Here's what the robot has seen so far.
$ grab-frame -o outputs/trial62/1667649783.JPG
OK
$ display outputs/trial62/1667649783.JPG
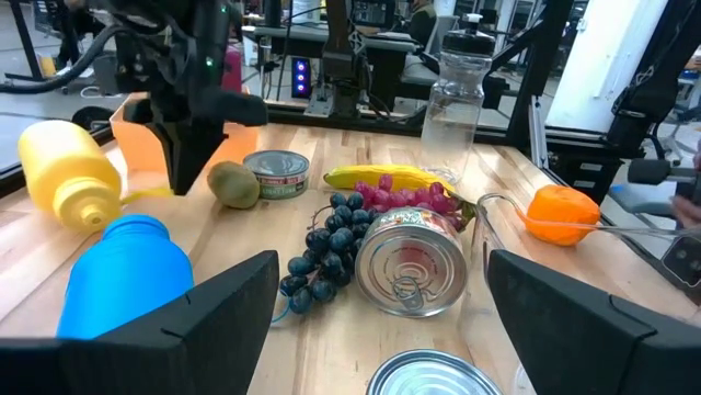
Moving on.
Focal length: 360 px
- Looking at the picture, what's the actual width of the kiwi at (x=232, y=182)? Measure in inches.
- ~2.2 inches
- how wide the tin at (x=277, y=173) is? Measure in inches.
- ~2.5 inches
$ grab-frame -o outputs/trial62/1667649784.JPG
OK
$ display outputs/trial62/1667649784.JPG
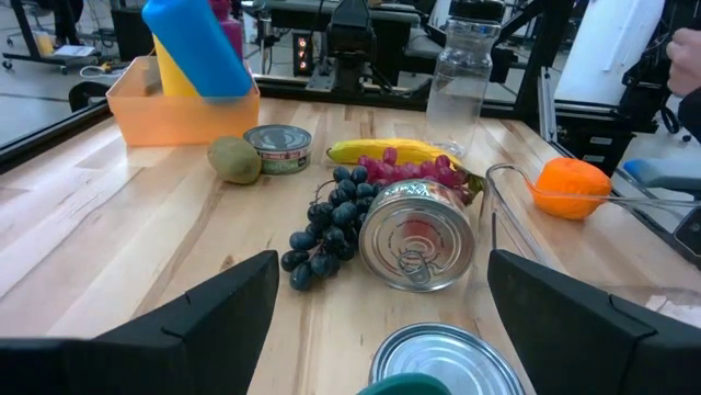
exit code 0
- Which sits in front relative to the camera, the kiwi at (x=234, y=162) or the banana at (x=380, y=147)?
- the kiwi
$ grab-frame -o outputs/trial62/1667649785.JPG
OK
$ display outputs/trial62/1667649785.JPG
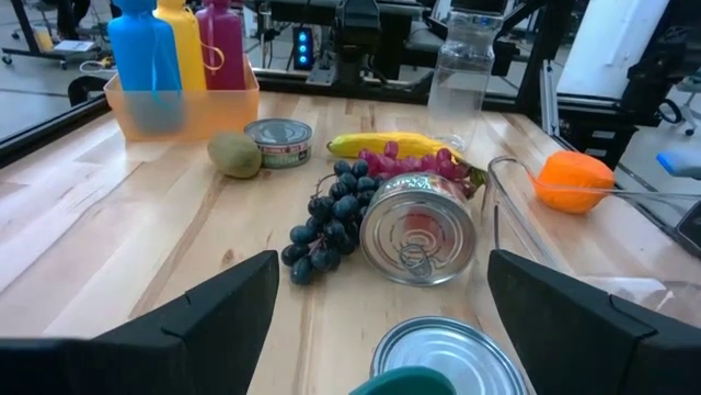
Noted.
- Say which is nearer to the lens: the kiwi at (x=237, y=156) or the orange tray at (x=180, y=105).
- the kiwi
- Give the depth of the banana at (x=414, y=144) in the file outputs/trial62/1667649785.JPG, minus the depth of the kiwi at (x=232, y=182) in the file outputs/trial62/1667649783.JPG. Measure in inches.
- 2.6 inches
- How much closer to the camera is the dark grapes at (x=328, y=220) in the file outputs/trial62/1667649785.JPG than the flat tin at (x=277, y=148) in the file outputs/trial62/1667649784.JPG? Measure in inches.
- 4.6 inches
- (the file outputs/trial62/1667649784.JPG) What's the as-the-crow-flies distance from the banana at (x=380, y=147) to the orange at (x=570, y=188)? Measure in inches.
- ~8.8 inches
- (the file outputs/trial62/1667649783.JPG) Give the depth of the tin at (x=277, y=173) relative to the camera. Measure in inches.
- ~16.8 inches
